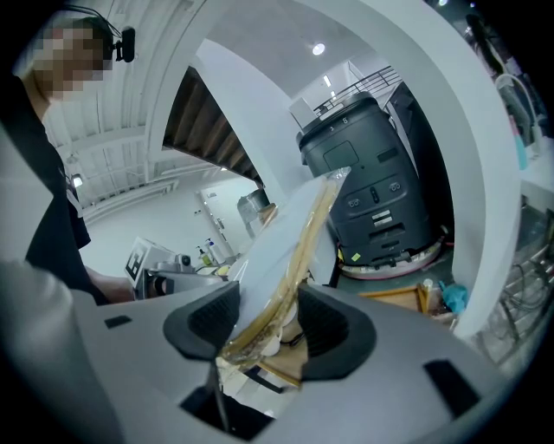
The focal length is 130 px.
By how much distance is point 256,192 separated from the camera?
2.058 metres

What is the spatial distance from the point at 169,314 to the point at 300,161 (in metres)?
1.218

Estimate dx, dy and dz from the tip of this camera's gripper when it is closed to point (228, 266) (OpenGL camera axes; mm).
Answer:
(-211, -180, -531)

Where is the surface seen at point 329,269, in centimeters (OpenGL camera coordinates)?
(42.3, -34.5, -86.8)

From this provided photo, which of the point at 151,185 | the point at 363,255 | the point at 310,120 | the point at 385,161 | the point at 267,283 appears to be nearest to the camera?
the point at 267,283

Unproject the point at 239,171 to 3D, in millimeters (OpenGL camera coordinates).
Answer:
(-655, 1049, -2615)

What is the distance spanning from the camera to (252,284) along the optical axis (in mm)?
100

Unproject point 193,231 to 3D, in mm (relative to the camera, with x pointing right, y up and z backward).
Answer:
(-1847, -235, -2883)

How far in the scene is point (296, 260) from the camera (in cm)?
9.4

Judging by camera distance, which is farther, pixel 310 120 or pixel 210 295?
pixel 310 120

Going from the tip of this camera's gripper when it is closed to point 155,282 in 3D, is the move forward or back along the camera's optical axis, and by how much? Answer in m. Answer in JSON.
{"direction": "forward", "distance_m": 0.025}

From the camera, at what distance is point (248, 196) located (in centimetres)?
204.0

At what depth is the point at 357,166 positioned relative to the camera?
0.561 metres

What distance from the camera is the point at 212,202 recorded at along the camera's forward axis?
341.3cm

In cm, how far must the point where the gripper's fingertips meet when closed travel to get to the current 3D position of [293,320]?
42.7

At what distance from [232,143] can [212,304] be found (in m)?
2.365

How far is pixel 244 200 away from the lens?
82.02 inches

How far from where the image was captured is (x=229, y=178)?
3998mm

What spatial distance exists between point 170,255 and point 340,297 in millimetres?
245

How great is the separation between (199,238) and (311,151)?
308.1 centimetres

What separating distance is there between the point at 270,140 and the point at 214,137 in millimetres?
1459

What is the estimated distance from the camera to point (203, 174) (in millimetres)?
3268

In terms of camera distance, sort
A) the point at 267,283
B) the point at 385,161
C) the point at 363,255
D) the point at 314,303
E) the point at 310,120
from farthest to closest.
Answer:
the point at 310,120
the point at 363,255
the point at 385,161
the point at 267,283
the point at 314,303

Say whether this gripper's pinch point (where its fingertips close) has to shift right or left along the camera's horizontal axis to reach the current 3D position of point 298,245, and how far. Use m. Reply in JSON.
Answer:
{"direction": "right", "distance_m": 0.028}

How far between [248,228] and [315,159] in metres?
1.706

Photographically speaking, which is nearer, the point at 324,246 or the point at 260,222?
the point at 324,246
